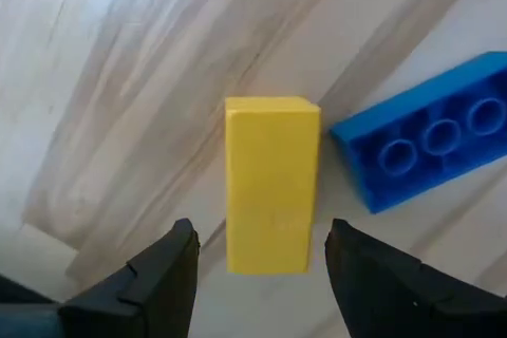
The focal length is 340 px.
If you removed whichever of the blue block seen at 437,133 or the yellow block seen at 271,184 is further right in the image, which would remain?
The yellow block.
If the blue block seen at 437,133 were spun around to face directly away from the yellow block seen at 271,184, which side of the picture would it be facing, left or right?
Right.
